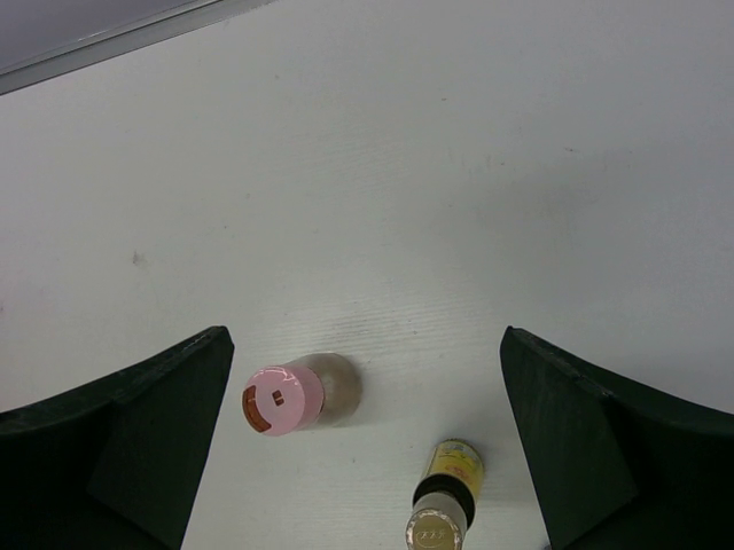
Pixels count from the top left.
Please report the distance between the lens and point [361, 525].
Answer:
37.4cm
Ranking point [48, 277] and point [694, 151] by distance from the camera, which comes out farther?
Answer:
point [48, 277]
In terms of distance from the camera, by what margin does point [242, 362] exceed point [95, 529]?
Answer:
34.8cm
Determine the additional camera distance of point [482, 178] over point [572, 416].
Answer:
30.3cm
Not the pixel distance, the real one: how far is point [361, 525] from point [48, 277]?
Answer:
43.2cm
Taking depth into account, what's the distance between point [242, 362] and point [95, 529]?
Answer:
35.7cm
